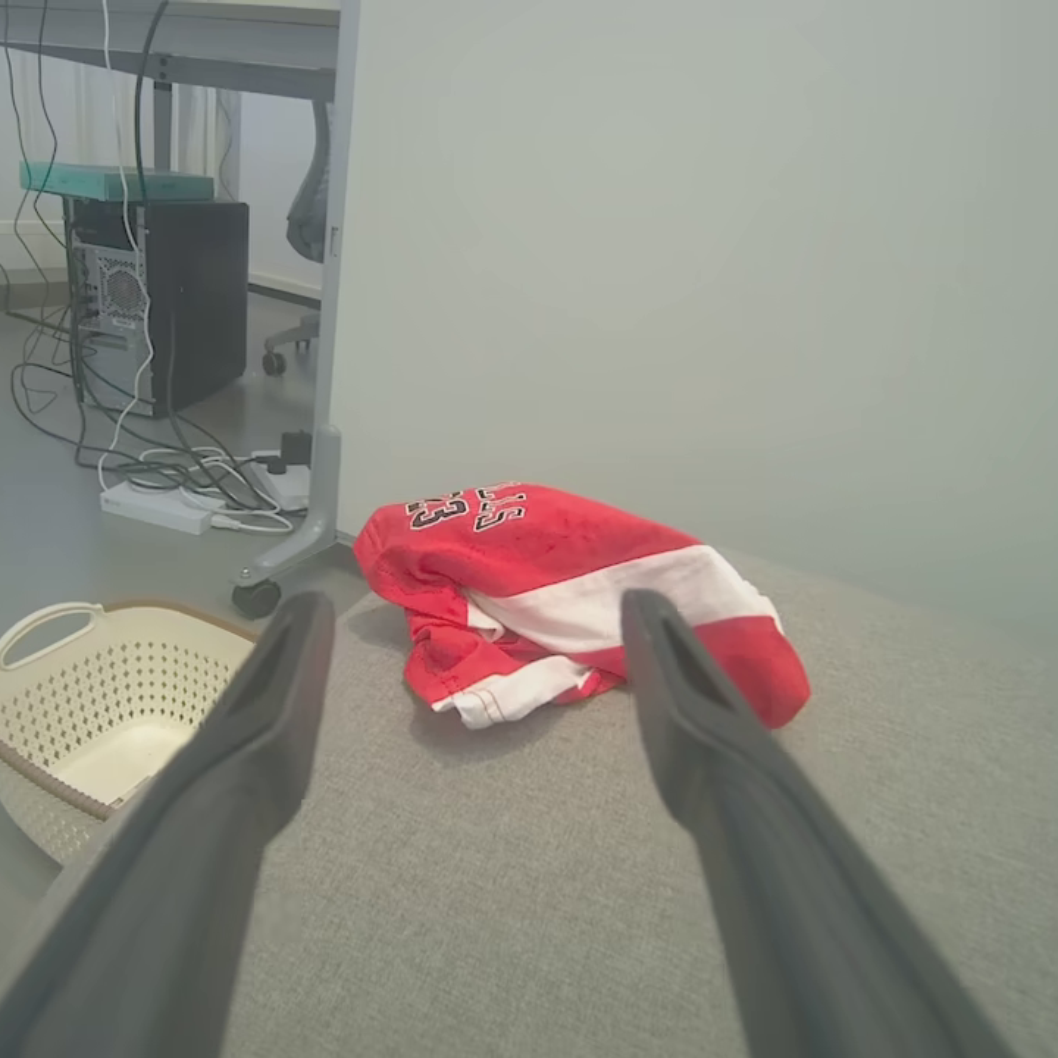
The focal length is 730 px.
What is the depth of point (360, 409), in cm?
101.7
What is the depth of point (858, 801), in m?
0.298
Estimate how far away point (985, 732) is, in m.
0.354
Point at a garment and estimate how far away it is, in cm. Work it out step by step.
Position in the image: (512, 560)
Edge pixels: (581, 498), (582, 696)
Size in the image = sqrt((582 - 581)^2 + (696 - 498)^2) = 198 px
Actual size ≈ 9.3 cm
Depth = focal length * actual size / size in the image = 730 * 9.3 / 198 = 34.3 cm
